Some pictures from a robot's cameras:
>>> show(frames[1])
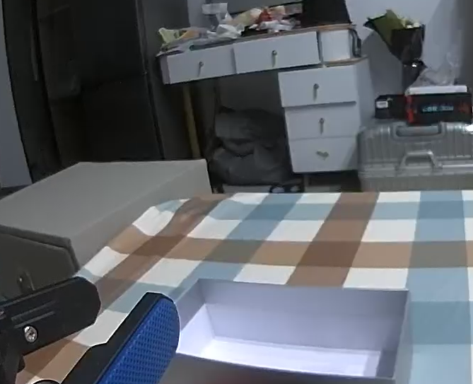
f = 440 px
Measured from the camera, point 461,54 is 6.1 feet away.
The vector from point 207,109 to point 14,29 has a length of 5.1 feet.
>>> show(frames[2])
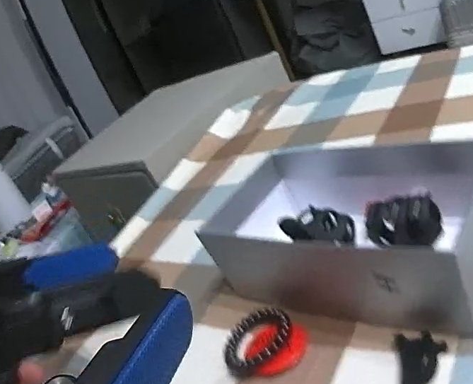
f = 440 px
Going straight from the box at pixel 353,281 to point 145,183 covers 1.5 feet.
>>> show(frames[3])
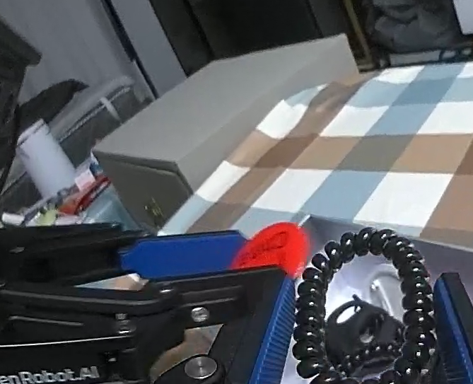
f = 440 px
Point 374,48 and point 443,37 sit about 1.3 feet from each other.
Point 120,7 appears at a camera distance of 10.0 feet.
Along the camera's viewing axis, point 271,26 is 7.1 feet out.
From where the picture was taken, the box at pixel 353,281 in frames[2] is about 0.7 feet away.
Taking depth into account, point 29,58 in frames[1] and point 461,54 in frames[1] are 8.6 feet apart.
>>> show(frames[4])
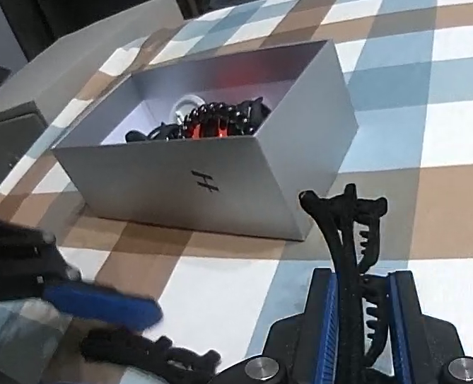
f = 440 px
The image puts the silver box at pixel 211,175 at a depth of 0.7 feet.
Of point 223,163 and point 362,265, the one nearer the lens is point 362,265.
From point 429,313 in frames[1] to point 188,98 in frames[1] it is 6.7 feet.
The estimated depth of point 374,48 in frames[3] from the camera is 6.5 feet.
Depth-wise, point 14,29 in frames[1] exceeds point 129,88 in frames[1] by 1.2 feet.
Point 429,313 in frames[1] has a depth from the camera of 1.2 feet.
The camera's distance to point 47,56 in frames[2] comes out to 10.1 feet.
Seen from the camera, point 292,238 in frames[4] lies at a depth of 0.7 feet.
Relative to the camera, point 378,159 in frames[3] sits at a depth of 1.3 feet.
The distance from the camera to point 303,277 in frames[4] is 0.7 feet.
